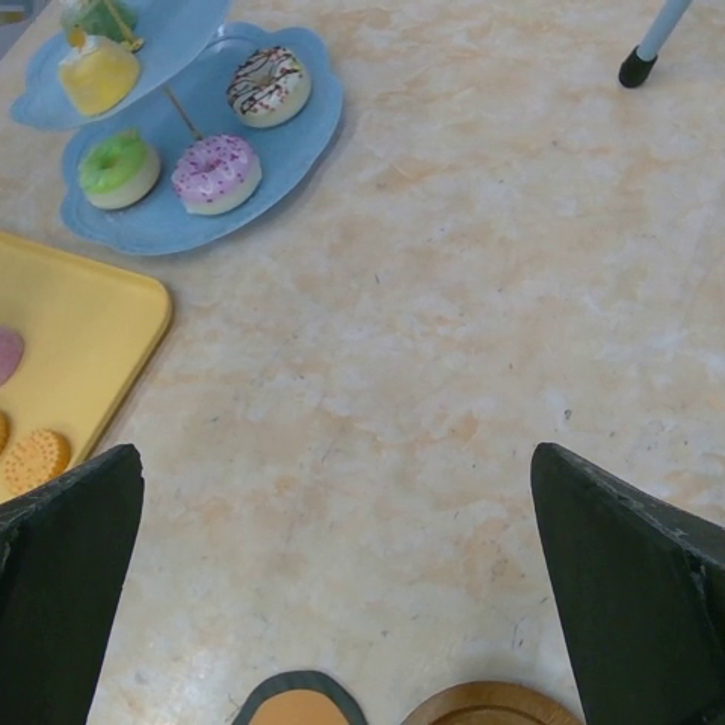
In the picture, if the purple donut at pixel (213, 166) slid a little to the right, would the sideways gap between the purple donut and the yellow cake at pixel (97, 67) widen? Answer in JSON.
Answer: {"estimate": "yes"}
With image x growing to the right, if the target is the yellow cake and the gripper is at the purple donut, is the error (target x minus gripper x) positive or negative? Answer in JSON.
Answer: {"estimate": "negative"}
